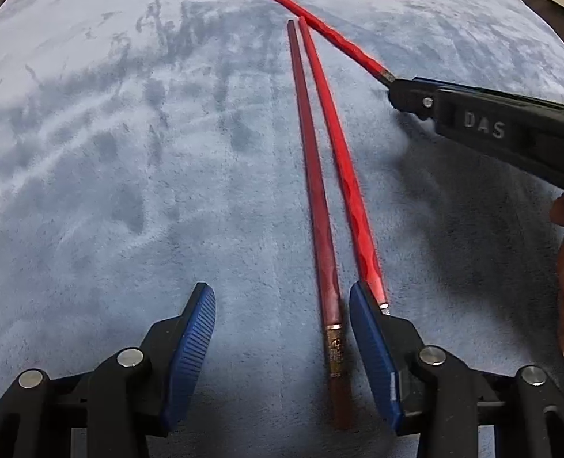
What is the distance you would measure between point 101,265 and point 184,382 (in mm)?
66

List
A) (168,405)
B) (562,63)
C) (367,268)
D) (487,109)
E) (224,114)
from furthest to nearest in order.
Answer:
(562,63)
(224,114)
(367,268)
(487,109)
(168,405)

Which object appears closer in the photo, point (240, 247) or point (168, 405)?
point (168, 405)

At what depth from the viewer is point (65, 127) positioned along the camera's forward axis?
14.9cm

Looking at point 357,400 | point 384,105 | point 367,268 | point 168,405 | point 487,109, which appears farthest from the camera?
point 384,105

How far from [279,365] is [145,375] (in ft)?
0.19

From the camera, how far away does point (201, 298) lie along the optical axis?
10.9 centimetres

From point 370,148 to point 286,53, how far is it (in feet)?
0.27

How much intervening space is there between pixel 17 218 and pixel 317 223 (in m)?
0.13

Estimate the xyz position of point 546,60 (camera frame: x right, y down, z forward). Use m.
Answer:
(0.282, -0.169, 0.265)

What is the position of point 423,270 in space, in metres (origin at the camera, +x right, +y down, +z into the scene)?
(0.061, 0.019, 0.146)

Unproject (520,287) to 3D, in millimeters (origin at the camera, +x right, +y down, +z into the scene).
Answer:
(120, 33, 149)

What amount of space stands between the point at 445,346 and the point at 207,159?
13.1 centimetres

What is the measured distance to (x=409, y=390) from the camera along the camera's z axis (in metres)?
0.07

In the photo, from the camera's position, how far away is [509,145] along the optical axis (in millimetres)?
93

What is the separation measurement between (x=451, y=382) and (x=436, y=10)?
0.33m

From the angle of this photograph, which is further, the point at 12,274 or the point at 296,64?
the point at 296,64

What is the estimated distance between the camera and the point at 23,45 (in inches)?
6.98

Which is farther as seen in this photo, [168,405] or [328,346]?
[328,346]

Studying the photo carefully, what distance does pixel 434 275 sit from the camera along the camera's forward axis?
14.5 centimetres

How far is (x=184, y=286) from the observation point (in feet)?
0.42

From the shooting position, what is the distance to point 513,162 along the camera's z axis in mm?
95

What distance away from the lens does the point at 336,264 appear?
141 mm
